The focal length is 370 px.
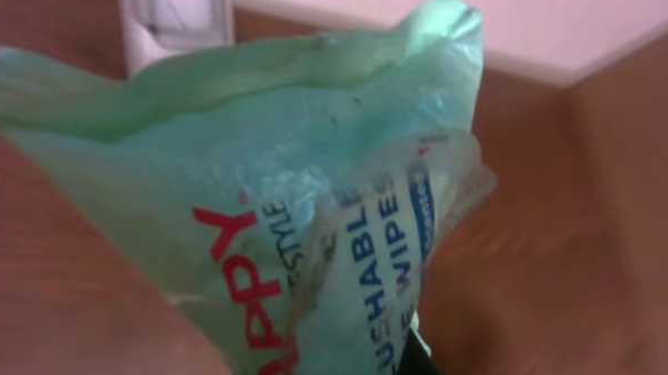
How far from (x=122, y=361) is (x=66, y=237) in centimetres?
11.9

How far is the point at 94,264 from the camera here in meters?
0.321

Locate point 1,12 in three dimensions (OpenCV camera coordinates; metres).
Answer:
(-0.318, -0.167, 0.343)

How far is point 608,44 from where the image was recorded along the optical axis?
2.099 feet

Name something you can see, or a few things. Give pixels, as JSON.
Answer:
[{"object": "wipes pack", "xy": [250, 177]}]

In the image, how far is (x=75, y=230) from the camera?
322mm

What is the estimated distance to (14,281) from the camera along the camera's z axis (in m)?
0.292

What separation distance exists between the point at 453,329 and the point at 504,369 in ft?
0.349

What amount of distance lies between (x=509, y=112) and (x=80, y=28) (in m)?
0.680

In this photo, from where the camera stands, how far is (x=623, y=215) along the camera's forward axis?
70.4 cm

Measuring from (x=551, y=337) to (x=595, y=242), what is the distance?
9.92 inches

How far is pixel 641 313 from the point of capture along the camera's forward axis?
69.6cm

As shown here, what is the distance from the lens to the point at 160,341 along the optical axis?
329 mm

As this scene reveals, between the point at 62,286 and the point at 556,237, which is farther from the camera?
the point at 556,237

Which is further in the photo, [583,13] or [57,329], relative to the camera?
[583,13]

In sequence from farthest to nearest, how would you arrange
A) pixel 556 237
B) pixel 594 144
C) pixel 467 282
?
pixel 594 144 > pixel 556 237 > pixel 467 282

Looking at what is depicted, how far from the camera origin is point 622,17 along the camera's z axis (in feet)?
1.886

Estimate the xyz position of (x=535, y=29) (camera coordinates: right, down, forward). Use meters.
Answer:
(0.318, -0.250, 0.574)
